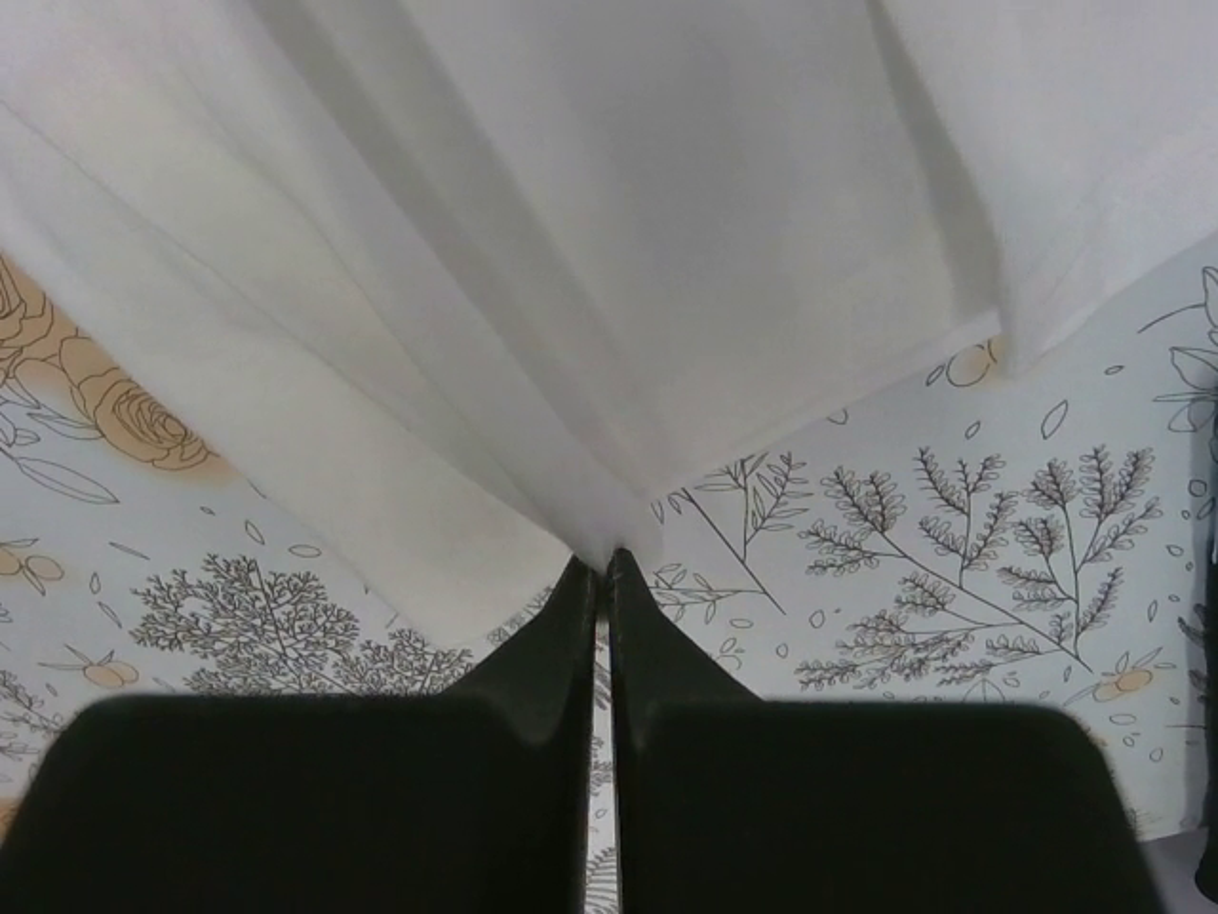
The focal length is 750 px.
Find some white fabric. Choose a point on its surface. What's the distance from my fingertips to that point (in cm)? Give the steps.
Where the fingertips would meet: at (602, 561), depth ≈ 14.9 cm
White fabric: at (577, 248), depth ≈ 13.4 cm
Ahead = object depth − fingertip depth = 13.4 − 14.9 = -1.5 cm
Right of the fingertips ≈ -0.4 cm
Down from the fingertips ≈ -5.8 cm
Straight-line distance = √(ahead² + right² + down²) = √((-1.5)² + (-0.4)² + (-5.8)²) = 6.0 cm
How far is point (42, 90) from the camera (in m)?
0.116
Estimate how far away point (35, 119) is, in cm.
11.8
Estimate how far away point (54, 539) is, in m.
0.175
